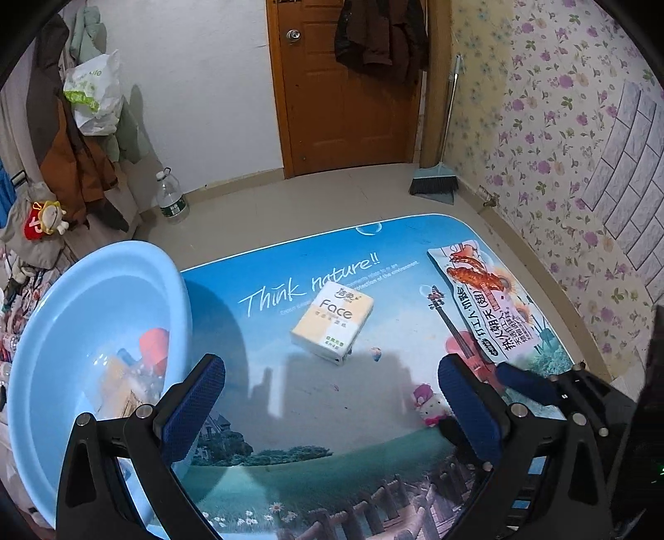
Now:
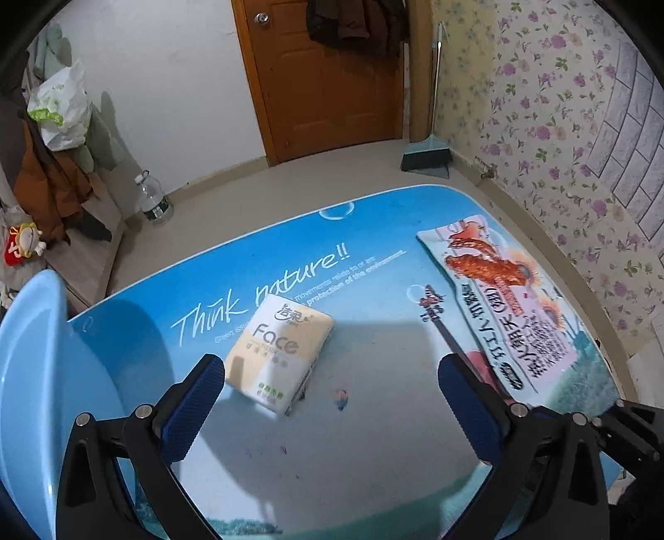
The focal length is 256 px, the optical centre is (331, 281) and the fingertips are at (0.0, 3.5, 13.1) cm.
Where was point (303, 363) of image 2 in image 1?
[356, 326]
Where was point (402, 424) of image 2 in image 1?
[416, 373]
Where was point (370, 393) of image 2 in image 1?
[395, 352]
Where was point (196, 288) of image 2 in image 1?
[257, 275]
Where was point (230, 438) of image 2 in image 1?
[296, 380]
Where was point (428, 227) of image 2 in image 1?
[435, 246]
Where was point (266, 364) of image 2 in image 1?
[331, 324]
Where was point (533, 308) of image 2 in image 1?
[508, 306]
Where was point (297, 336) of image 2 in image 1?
[351, 308]
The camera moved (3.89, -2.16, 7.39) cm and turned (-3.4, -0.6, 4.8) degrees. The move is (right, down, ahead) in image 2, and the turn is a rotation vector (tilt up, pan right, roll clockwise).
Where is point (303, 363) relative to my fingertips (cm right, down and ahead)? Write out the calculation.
Match in image 1: (356, 326)
Lens distortion: small
Without the rotation = (356, 326) rotated by (3.4, 0.6, -4.8) degrees = (362, 308)
Shift in x = 362 - 303 = 59 px
Pixels from centre = 362 - 331 = 31 px
Depth = (focal length × move right - pixels from centre × move ahead) / shift = (256 × 3.89 - 31 × 7.39) / 59 = (995.84 - 229.09) / 59 = 766.75 / 59 = 13.0 cm
Right of the camera ≈ -1.5 cm
Down from the camera ≈ 4.4 cm
Offset = (right, down, depth) - fingertips = (-1.5, 4.4, 13.0) - (0.0, 3.5, 13.1) = (-1.5, 0.9, -0.1) cm
Is that point where the fingertips would close? yes
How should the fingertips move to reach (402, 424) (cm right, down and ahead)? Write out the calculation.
Match in image 1: (416, 373)
Lens distortion: too large to triangulate
Depth ≈ 12.1 cm
Right of the camera ≈ 3.9 cm
Down from the camera ≈ 7.9 cm
Offset = (right, down, depth) - fingertips = (3.9, 7.9, 12.1) - (0.0, 3.5, 13.1) = (3.9, 4.4, -1.0) cm
Is that point where the fingertips would close? no
